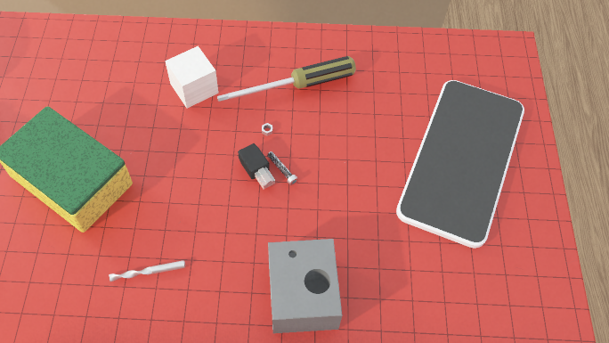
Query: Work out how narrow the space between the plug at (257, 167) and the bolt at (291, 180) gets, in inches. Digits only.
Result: 0.2
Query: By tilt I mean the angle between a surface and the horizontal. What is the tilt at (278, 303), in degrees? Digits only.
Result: 0
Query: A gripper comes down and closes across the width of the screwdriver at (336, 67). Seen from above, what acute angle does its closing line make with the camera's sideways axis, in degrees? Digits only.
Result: 68
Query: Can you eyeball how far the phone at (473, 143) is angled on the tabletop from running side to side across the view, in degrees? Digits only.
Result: 68
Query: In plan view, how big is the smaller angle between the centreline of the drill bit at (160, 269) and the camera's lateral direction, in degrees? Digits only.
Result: 13
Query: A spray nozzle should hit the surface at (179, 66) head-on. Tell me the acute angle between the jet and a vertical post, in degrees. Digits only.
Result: 0
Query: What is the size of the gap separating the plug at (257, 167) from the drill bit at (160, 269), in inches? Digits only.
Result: 3.5
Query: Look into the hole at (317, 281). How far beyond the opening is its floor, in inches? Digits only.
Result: 0.9
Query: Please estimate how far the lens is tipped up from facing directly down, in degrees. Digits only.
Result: 30
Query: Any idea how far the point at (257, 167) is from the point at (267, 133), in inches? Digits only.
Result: 1.7
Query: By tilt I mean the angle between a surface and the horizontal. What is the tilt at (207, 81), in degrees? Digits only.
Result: 90
